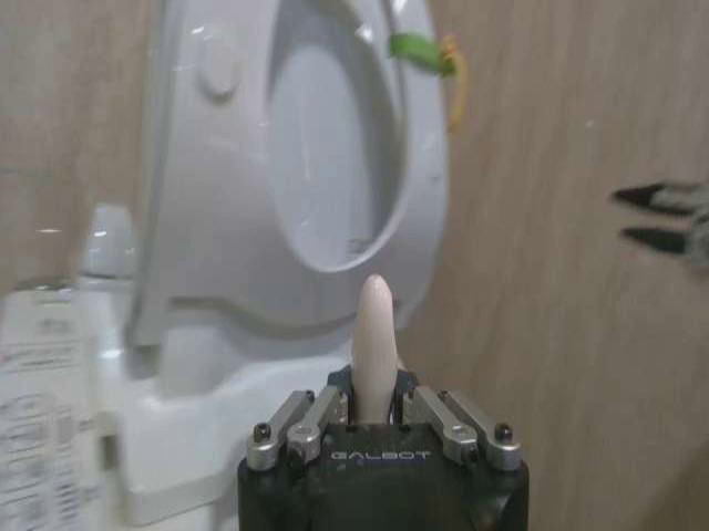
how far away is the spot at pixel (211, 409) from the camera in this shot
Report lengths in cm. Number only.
37.6
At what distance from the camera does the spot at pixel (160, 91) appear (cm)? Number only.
28.1
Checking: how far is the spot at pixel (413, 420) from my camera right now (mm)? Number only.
154
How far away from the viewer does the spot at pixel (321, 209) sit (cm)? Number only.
49.1
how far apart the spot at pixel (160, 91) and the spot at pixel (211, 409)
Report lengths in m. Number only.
0.237
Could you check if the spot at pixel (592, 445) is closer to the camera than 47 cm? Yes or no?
No.
